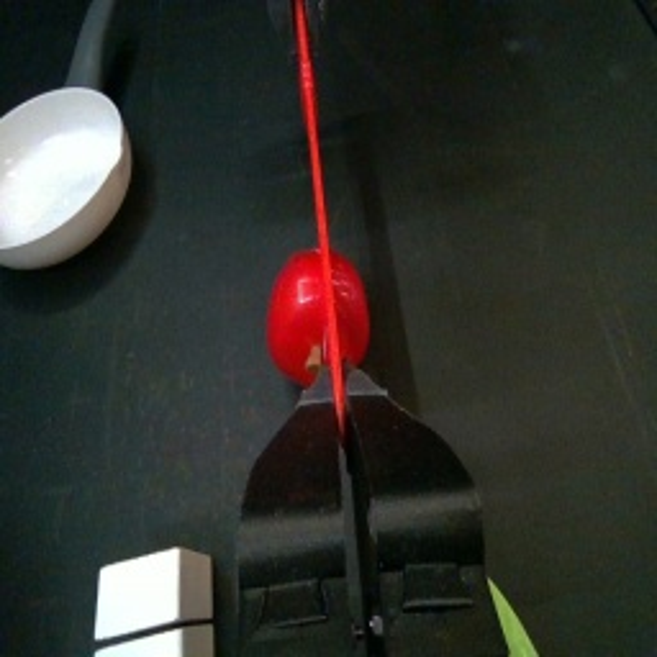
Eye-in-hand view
Prompt: I'd like to know the distance between the surface at x=627, y=632 and the surface at x=478, y=571. Answer in a sentence.
Response: It's about 0.151 metres.

Prompt: Tell me the distance between the camera and the surface at x=478, y=571. Tell me briefly.
Response: About 0.073 metres.

Prompt: What is the depth value of the surface at x=429, y=545? Tell me briefly.
Response: Depth: 0.073 metres.

Prompt: How far into the scene is the surface at x=632, y=635, counting from the camera? Answer in a sentence.
Response: It's about 0.169 metres away.

Prompt: How far does the surface at x=68, y=165 sit from the surface at x=452, y=540? Tell me briefly.
Response: Looks like 0.346 metres.

Prompt: i need the depth for the surface at x=68, y=165
Tell me briefly.
Response: Close to 0.306 metres.

Prompt: Depth to the surface at x=440, y=545, please. Answer in a sentence.
Response: I'd say 0.073 metres.

Prompt: Can you see whether the surface at x=627, y=632 or the surface at x=452, y=540 is farther from the camera? Answer in a sentence.
Response: That's the surface at x=627, y=632.

